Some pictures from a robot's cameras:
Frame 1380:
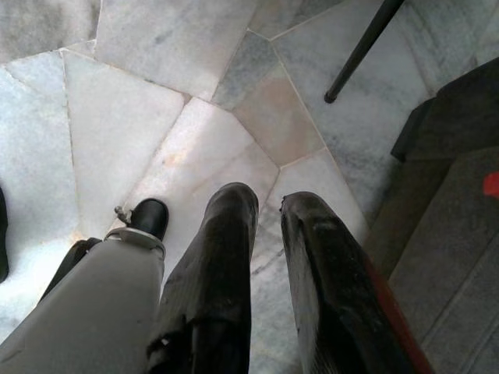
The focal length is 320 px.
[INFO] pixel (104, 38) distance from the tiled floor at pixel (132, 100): 127 mm.
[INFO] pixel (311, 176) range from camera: 703 mm.
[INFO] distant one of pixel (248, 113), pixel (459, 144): Pixel (248, 113).
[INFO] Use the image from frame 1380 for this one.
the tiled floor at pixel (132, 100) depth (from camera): 632 mm.
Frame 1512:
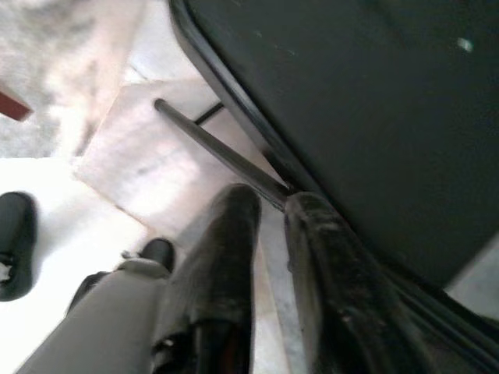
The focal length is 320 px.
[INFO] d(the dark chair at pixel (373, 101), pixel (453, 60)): 94 mm.
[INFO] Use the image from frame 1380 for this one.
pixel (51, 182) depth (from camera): 617 mm.
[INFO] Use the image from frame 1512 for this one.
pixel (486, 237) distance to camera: 307 mm.
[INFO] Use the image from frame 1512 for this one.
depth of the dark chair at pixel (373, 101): 277 mm.
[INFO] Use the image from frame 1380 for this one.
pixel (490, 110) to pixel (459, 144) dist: 63 mm.
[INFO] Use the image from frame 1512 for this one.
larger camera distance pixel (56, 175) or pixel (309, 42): Pixel (56, 175).
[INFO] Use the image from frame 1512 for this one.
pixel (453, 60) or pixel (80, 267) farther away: Pixel (80, 267).
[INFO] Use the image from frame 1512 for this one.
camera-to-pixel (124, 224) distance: 646 mm.
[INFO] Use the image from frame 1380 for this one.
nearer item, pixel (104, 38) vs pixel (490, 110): Pixel (490, 110).
